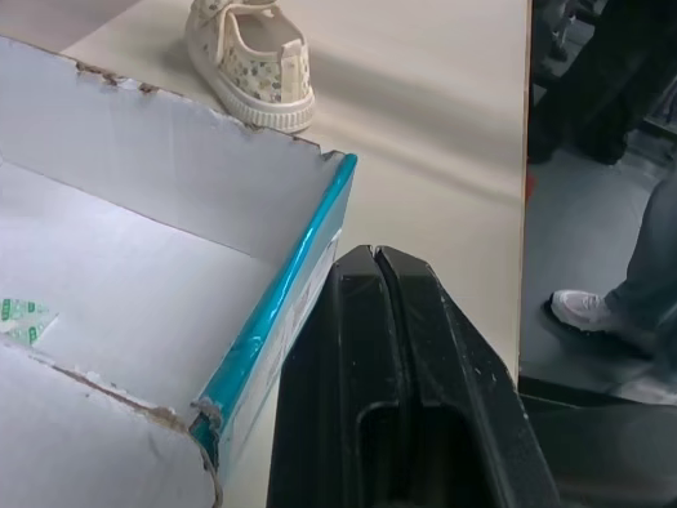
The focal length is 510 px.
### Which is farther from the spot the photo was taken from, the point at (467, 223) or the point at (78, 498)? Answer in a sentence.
Depth comparison of the point at (467, 223) and the point at (78, 498): the farther is the point at (467, 223).

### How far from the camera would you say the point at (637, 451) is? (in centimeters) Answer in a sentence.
Relative to the camera, the point at (637, 451) sits at a depth of 40.4 cm.

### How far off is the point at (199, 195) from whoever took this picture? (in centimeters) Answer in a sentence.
In this image, the depth of the point at (199, 195) is roughly 25.6 cm.

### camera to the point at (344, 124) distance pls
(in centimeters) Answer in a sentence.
In this image, the depth of the point at (344, 124) is roughly 39.2 cm.

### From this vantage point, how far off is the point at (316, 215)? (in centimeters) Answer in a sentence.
The point at (316, 215) lies at roughly 18.8 cm from the camera.

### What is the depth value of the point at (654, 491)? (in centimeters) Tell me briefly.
The point at (654, 491) sits 38.6 cm from the camera.

